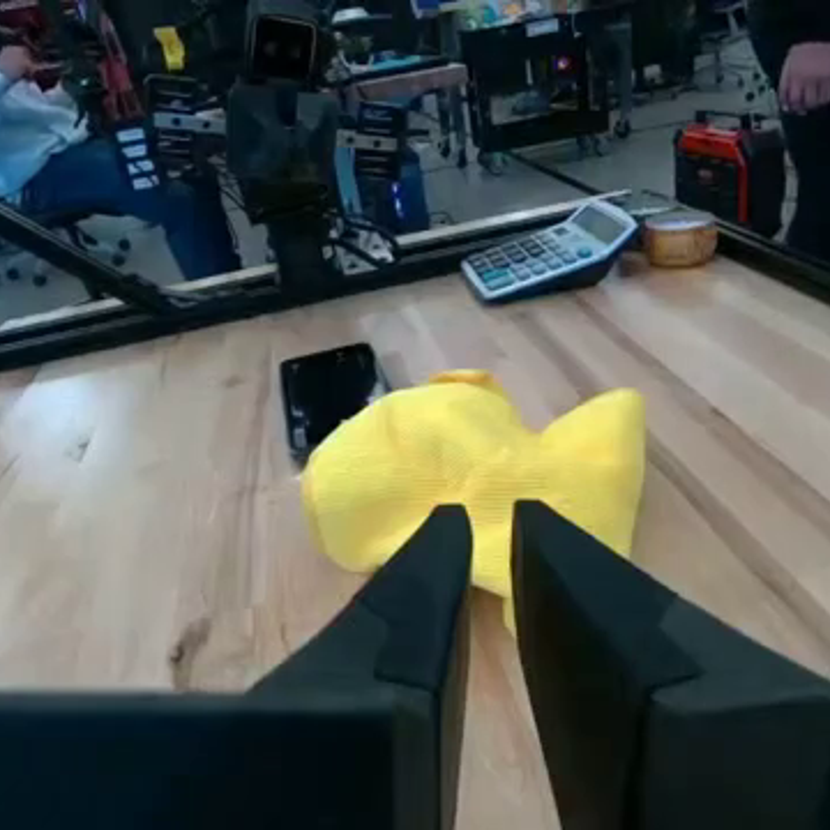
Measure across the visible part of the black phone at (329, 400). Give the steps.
Real size ≈ 7.2 cm
Opposite edges: (285, 412), (388, 386)
Size in the image = sqrt((388 - 285)^2 + (412 - 386)^2) = 106 px
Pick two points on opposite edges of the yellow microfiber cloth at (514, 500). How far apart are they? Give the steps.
Real size ≈ 14.4 cm
Opposite edges: (305, 474), (635, 515)
Size in the image = sqrt((635 - 305)^2 + (515 - 474)^2) = 333 px
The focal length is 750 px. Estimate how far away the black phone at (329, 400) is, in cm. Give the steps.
Depth = focal length * real size / size in the image = 750 * 7.2 / 106 = 50.9 cm
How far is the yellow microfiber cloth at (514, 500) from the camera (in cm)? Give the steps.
Depth = focal length * real size / size in the image = 750 * 14.4 / 333 = 32.4 cm
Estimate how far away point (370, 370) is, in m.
0.54
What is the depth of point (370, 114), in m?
0.56
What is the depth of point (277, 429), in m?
0.49
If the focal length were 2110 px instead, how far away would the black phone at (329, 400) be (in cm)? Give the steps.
Depth = focal length * real size / size in the image = 2110 * 7.2 / 106 = 143.3 cm
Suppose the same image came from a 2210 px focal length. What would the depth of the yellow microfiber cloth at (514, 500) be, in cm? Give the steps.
Depth = focal length * real size / size in the image = 2210 * 14.4 / 333 = 95.6 cm
